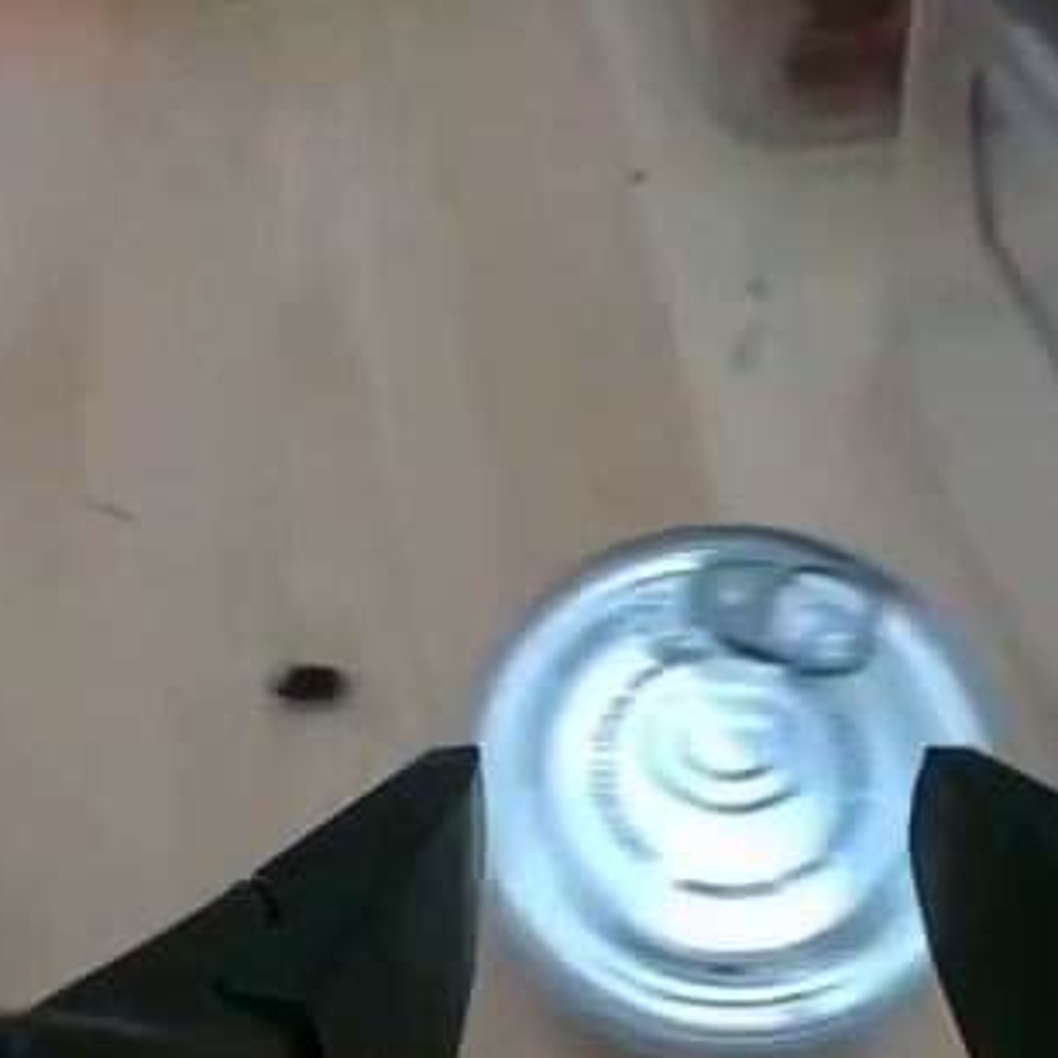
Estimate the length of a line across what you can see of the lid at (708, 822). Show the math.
Physical size ≈ 8.3 cm
Opposite edges: (651, 1046), (783, 534)
Apparent size = √((783 − 651)² + (1046 − 534)²) = 529 px
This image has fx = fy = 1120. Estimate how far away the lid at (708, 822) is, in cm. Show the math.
Distance = focal length × physical size ÷ apparent size = 1120 × 8.3 ÷ 529 = 17.6 cm
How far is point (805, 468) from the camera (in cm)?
23.6
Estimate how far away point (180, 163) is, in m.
0.298
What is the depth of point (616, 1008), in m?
0.156
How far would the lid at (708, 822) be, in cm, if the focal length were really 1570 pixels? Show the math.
Distance = focal length × physical size ÷ apparent size = 1570 × 8.3 ÷ 529 = 24.6 cm
